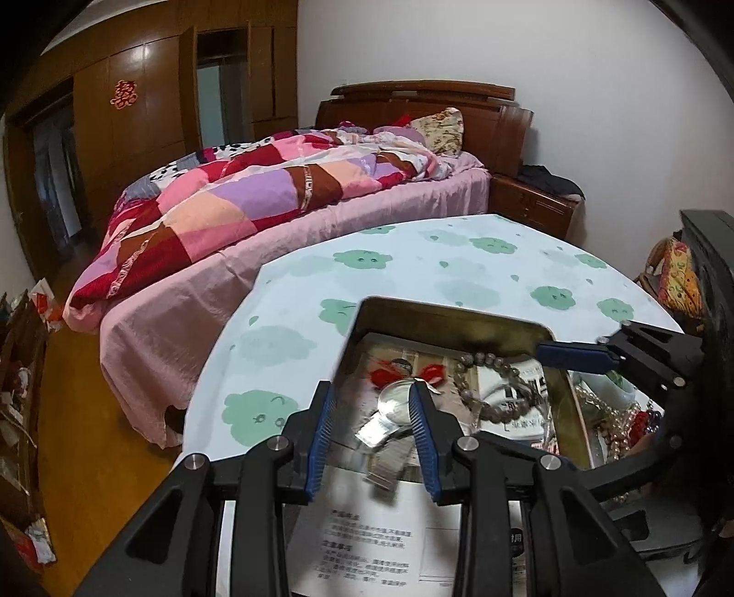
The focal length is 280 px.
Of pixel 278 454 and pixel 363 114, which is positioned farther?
pixel 363 114

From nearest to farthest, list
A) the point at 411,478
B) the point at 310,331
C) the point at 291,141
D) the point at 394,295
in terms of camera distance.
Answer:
the point at 411,478, the point at 310,331, the point at 394,295, the point at 291,141

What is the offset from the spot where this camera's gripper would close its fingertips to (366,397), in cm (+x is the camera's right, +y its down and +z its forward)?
(-0.2, 2.0, 5.6)

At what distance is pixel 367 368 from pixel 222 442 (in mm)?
117

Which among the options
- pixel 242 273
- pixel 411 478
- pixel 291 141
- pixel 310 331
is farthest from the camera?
pixel 291 141

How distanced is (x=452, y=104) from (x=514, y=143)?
1.723ft

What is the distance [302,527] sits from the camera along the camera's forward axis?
0.113m

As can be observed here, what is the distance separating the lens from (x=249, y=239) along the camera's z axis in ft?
2.305

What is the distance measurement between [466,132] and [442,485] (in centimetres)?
194.0

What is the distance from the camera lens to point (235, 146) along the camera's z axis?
163.8 centimetres

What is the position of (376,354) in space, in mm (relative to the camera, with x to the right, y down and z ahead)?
(5, 29, 216)

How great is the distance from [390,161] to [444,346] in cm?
117.1

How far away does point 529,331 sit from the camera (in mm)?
192

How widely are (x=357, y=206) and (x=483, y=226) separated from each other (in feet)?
1.993

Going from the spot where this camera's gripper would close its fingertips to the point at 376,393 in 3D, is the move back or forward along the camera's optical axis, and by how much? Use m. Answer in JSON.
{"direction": "forward", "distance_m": 0.059}

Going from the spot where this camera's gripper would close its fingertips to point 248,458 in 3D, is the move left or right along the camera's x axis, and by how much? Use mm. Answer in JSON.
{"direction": "left", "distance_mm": 35}

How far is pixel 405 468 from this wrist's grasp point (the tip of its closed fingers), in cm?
6.0

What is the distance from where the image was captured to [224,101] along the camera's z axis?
8.125 feet

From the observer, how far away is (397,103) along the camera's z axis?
170.2 centimetres

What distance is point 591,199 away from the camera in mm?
1272

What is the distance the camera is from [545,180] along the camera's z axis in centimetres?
129.2

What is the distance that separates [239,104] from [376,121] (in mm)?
1854

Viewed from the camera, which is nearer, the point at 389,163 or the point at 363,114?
the point at 389,163

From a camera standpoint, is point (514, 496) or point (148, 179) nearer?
point (514, 496)

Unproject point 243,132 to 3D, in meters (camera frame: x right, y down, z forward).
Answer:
(-1.455, -2.125, 2.504)

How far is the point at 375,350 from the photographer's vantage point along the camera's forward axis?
21.8cm

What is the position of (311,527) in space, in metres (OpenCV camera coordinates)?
(-0.030, 0.109, 0.114)
